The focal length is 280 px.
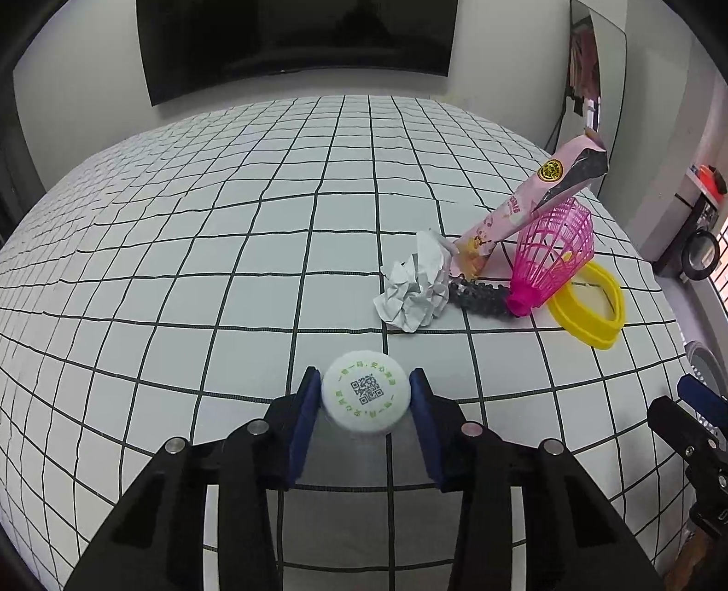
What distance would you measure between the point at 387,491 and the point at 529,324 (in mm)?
123

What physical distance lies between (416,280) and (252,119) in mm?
424

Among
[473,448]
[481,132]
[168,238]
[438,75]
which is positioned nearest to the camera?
[473,448]

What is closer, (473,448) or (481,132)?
(473,448)

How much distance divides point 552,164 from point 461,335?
10.5cm

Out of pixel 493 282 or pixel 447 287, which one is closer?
pixel 447 287

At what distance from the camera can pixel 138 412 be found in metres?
0.106

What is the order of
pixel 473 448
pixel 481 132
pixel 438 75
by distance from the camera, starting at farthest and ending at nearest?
pixel 438 75, pixel 481 132, pixel 473 448

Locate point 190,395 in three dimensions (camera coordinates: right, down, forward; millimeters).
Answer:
(-87, 50, 117)

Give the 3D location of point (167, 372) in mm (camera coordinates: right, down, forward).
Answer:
(-107, 41, 122)

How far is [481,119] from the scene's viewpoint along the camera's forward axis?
0.414 m

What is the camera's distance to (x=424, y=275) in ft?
0.412

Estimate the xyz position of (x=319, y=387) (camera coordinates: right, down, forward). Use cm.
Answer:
(-1.9, 3.9, 11.5)

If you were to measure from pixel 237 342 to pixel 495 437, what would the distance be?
12.6cm

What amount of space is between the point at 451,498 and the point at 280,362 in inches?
4.04

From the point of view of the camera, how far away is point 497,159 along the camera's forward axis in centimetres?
29.3

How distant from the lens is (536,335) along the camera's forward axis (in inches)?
5.69

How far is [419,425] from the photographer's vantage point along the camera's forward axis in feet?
0.314

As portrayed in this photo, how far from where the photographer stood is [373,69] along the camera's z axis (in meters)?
0.944

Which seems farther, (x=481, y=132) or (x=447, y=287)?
(x=481, y=132)

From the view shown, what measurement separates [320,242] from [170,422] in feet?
0.466

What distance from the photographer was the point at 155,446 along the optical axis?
3.82 inches

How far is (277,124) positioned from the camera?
0.342 metres
